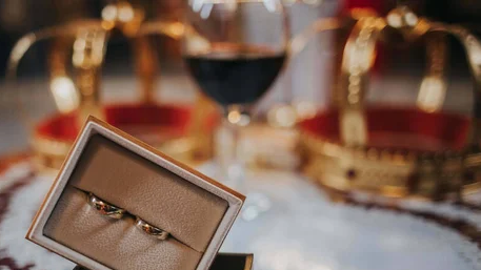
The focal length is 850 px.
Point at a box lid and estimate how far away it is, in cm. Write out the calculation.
Position in the image: (144, 201)
Opposite edges: (56, 178), (216, 253)
Apparent size = √((216 - 56)² + (253 - 178)²) = 177 px
Physical size ≈ 8.3 cm
Depth = focal length · physical size / apparent size = 850 · 8.3 / 177 = 39.9 cm
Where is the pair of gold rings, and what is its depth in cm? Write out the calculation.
Position in the image: (122, 213)
Opposite edges: (87, 198), (166, 237)
Apparent size = √((166 - 87)² + (237 - 198)²) = 88 px
Physical size ≈ 4.2 cm
Depth = focal length · physical size / apparent size = 850 · 4.2 / 88 = 40.6 cm
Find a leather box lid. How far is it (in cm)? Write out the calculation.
Position in the image: (180, 178)
Opposite edges: (58, 175), (218, 251)
Apparent size = √((218 - 58)² + (251 - 175)²) = 177 px
Physical size ≈ 8.2 cm
Depth = focal length · physical size / apparent size = 850 · 8.2 / 177 = 39.4 cm
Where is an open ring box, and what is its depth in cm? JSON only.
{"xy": [142, 269], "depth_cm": 39.8}
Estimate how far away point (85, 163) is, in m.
0.40
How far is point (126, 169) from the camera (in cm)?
40.1
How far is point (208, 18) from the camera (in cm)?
60.3
